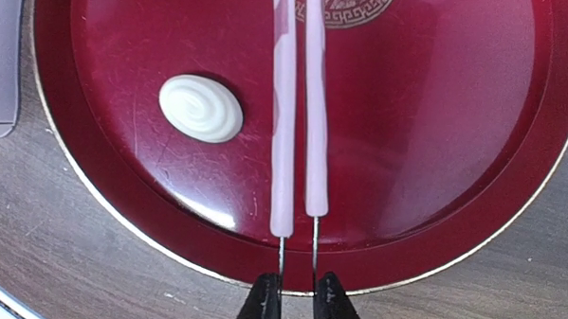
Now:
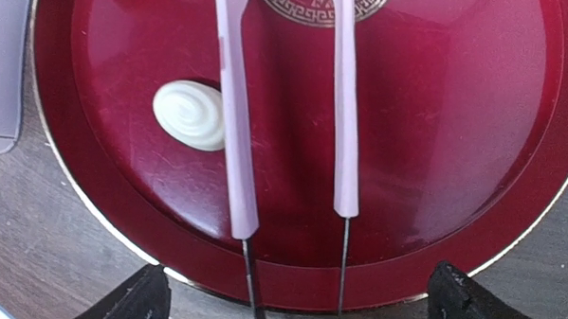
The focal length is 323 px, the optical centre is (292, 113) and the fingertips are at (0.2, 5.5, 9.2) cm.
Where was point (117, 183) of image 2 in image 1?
[121, 171]
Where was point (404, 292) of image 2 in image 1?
[387, 278]
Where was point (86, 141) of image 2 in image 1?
[90, 130]
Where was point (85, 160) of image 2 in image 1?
[89, 147]
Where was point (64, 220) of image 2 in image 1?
[66, 204]
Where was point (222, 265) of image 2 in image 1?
[221, 248]
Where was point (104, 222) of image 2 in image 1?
[108, 208]
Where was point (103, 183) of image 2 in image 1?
[109, 172]
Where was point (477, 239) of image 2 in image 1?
[453, 234]
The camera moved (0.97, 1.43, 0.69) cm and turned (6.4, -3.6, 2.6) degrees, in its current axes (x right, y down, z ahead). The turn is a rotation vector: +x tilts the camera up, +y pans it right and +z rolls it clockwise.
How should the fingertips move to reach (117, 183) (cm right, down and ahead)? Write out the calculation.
Match in image 1: (121, 171)
Lens distortion: significant, but it mostly cancels in the depth
Without the rotation = (121, 171) rotated by (-6.4, 3.6, -2.6) degrees = (145, 214)
Shift in y = 214 - 183 = 31 px
Pixels from centre = 214 - 113 = 101 px
Depth = (focal length × move down - pixels from centre × move ahead) / shift = (323 × 1.43 - 101 × 0.69) / 31 = (461.89 - 69.69) / 31 = 392.2 / 31 = 12.7 cm
Right of the camera ≈ -7.8 cm
Down from the camera ≈ 3.1 cm
From the fingertips = (right, down, depth) - fingertips = (-7.8, 3.1, 12.7) - (0.2, 5.5, 9.2) = (-8.0, -2.4, 3.5) cm
Between the fingers? no
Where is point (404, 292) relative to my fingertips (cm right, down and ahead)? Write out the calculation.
Match in image 1: (387, 278)
Lens distortion: significant, but it mostly cancels in the depth
Without the rotation = (387, 278) rotated by (-6.4, 3.6, -2.6) degrees = (426, 325)
Shift in y = 325 - 292 = 33 px
Pixels from centre = 325 - 113 = 212 px
Depth = (focal length × move down - pixels from centre × move ahead) / shift = (323 × 1.43 - 212 × 0.69) / 33 = (461.89 - 146.28) / 33 = 315.61 / 33 = 9.6 cm
Right of the camera ≈ 3.9 cm
Down from the camera ≈ 6.2 cm
From the fingertips = (right, down, depth) - fingertips = (3.9, 6.2, 9.6) - (0.2, 5.5, 9.2) = (3.7, 0.7, 0.4) cm
Between the fingers? maybe
